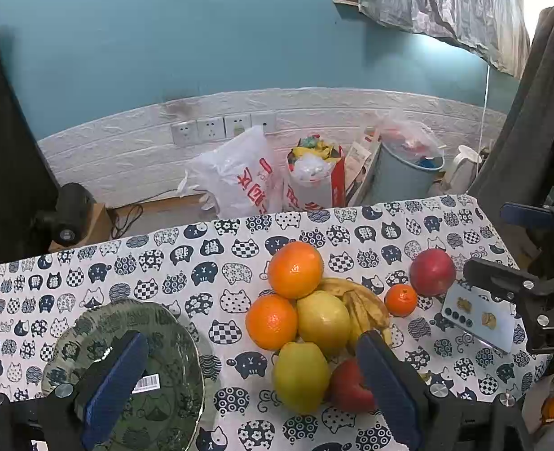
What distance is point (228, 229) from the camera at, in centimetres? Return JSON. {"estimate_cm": 43.0}
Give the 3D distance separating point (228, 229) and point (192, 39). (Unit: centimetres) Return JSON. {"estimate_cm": 57.9}
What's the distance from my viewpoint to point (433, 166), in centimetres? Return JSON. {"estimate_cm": 79.1}
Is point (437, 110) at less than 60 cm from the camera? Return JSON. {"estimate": false}
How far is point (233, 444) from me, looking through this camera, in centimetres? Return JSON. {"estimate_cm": 22.2}
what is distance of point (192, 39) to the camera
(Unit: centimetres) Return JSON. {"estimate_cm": 61.5}
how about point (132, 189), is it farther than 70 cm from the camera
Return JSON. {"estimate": true}
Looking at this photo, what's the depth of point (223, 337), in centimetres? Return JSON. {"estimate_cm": 30.9}
